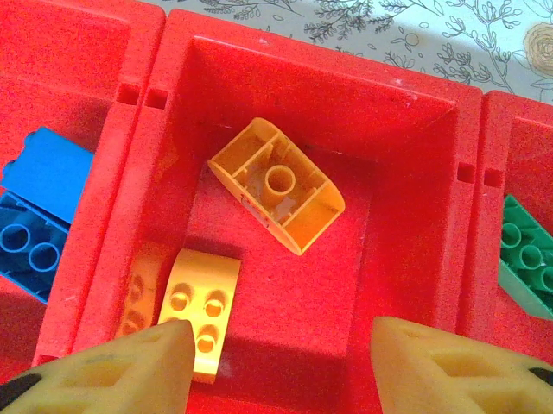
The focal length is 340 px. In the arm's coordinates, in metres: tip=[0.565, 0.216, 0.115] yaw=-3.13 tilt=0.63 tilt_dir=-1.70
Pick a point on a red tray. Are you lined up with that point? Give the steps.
Red tray: at (389, 131)
Going straight down, the gripper lands at: (264, 303)
Gap right in the picture ≈ 0.056 m
Gap up in the picture ≈ 0.079 m
Picture right, in the arm's axes = (cos(yaw), sin(yaw)) = (cos(-3.13), sin(-3.13)) = (-1.000, -0.012)
Picture up, in the arm's axes = (-sin(yaw), cos(yaw)) = (0.012, -1.000)
Move = gap right × picture right + gap up × picture up = 0.056 × (-1.000, -0.012) + 0.079 × (0.012, -1.000) = (-0.055, -0.080) m
Target = tip + move = (0.565, 0.216) + (-0.055, -0.080) = (0.510, 0.136) m
Length of the move = √((-0.055)² + (-0.080)²) = 0.097 m
Lined up (within 0.02 m)? 0.097 ≥ 0.02, so no
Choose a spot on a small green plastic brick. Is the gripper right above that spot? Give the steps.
Small green plastic brick: at (527, 245)
Going straight down, the gripper lands at: (264, 303)
Gap right in the picture ≈ 0.138 m
Gap up in the picture ≈ 0.028 m
Picture right, in the arm's axes = (cos(yaw), sin(yaw)) = (cos(-3.13), sin(-3.13)) = (-1.000, -0.012)
Picture up, in the arm's axes = (-sin(yaw), cos(yaw)) = (0.012, -1.000)
Move = gap right × picture right + gap up × picture up = 0.138 × (-1.000, -0.012) + 0.028 × (0.012, -1.000) = (-0.138, -0.030) m
Target = tip + move = (0.565, 0.216) + (-0.138, -0.030) = (0.427, 0.186) m
Length of the move = √((-0.138)² + (-0.030)²) = 0.141 m
Lined up (within 0.02 m)? 0.141 ≥ 0.02, so no
